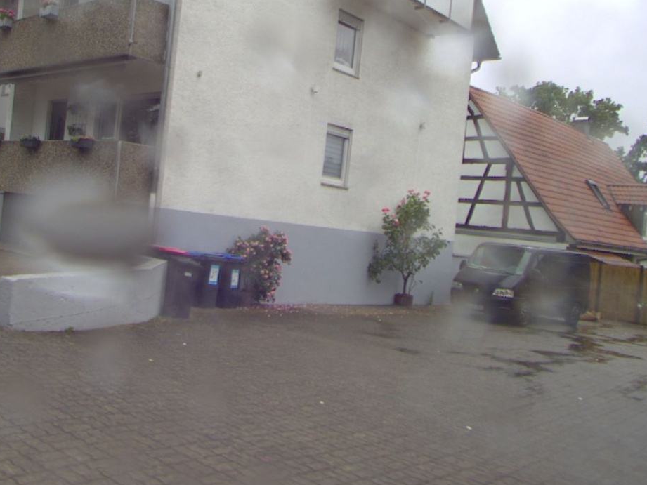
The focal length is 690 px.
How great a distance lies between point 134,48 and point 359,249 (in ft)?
27.2

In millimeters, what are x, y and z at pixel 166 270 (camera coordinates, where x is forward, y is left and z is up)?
(11251, 2603, -451)

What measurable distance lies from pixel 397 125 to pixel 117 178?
9187 mm

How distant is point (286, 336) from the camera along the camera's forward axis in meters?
11.4

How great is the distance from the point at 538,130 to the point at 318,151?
19.0 meters

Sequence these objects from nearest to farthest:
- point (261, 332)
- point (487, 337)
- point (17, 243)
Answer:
point (261, 332) → point (487, 337) → point (17, 243)

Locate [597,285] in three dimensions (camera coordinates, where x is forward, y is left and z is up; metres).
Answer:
(25.76, -9.39, -1.40)

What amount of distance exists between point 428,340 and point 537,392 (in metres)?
4.06

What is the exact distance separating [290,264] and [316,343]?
4615 millimetres

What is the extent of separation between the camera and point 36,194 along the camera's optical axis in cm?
1426

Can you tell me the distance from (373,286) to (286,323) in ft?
20.4

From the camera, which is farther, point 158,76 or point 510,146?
point 510,146

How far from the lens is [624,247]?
30.4m

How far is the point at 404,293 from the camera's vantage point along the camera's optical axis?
66.7ft

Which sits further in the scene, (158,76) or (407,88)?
(407,88)

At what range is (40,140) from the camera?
17.3m

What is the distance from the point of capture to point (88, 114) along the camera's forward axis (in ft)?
52.5

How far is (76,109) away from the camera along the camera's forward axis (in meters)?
16.1

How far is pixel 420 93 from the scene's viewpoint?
20327 millimetres

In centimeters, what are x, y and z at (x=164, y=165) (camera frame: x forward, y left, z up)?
(1323, 312, 145)

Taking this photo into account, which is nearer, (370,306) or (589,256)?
(370,306)

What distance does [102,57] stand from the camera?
42.8ft

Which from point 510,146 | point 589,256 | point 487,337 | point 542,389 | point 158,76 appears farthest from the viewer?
point 510,146
